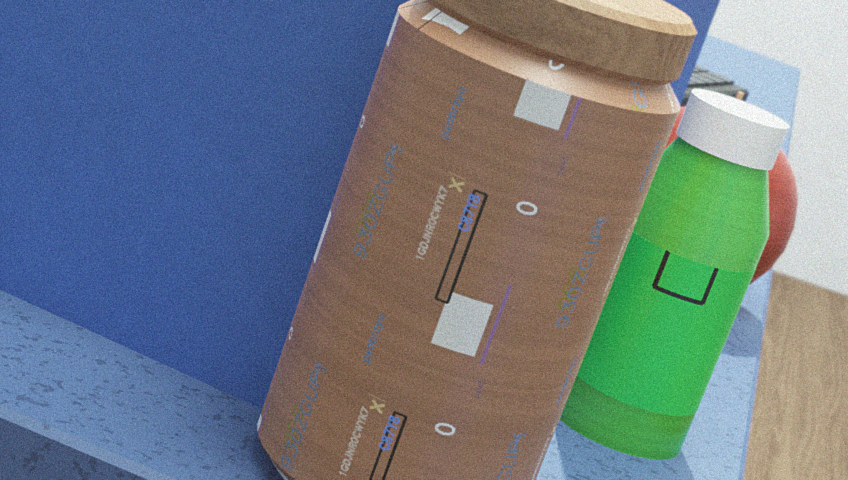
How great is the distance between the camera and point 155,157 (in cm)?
48.6

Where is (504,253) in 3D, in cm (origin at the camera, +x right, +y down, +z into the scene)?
(1.8, 0.3, 41.5)

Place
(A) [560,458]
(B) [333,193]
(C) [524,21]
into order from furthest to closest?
(A) [560,458] > (B) [333,193] > (C) [524,21]

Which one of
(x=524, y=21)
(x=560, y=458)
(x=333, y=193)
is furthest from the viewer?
(x=560, y=458)

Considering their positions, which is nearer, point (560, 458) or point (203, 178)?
point (203, 178)

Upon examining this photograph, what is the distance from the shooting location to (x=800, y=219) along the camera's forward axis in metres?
3.504

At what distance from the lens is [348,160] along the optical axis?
1.449ft

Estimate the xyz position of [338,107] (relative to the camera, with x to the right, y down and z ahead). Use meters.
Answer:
(-0.022, -0.034, 0.468)

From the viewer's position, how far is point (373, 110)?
0.431 meters

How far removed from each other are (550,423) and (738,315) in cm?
30.9

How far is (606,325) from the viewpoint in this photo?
1.791ft

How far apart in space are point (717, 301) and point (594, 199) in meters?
0.132

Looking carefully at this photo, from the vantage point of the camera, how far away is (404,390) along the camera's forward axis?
1.395ft

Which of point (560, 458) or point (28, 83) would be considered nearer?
point (28, 83)

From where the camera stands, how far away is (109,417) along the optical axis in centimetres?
45.3

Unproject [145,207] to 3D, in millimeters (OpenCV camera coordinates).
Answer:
(-74, -9, 489)

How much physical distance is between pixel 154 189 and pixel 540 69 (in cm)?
12.9

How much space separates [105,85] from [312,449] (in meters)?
0.118

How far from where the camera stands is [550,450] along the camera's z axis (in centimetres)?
53.1

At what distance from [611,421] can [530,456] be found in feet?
0.350

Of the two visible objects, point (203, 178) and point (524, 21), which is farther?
point (203, 178)

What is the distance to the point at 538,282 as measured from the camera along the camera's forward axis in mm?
420
